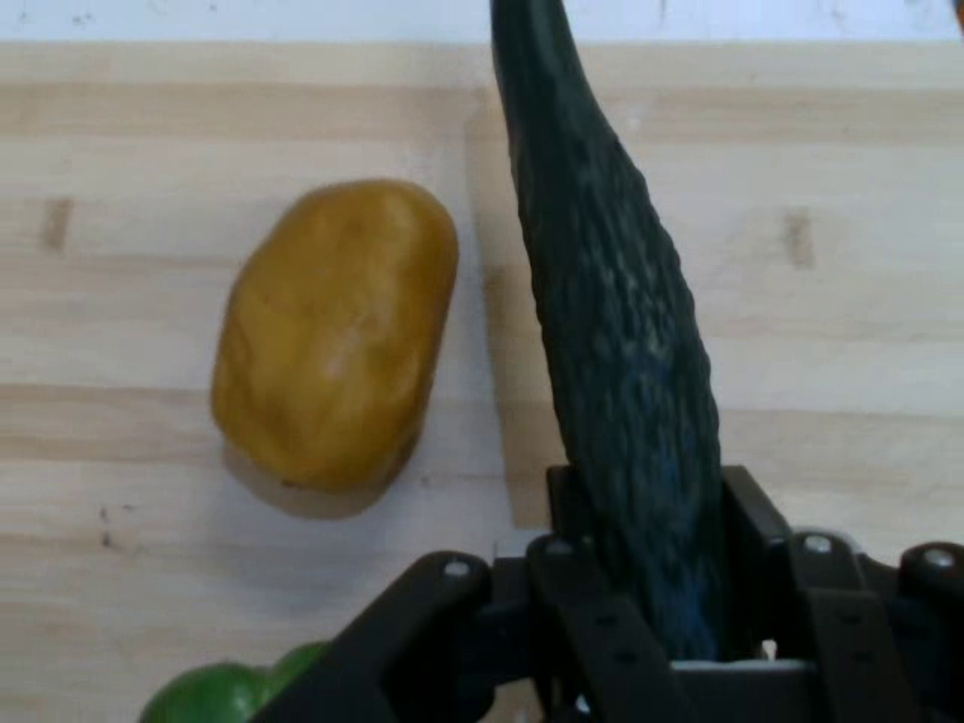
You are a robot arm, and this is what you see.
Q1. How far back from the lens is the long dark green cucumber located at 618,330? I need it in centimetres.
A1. It's 16.6 cm away.

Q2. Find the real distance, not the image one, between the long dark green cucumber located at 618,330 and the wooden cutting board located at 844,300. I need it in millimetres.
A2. approx 150 mm

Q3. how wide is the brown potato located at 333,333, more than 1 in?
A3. Yes.

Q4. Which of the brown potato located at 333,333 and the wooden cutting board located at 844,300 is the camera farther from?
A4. I think the wooden cutting board.

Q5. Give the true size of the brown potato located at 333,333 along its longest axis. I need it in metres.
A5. Around 0.087 m, longest side.

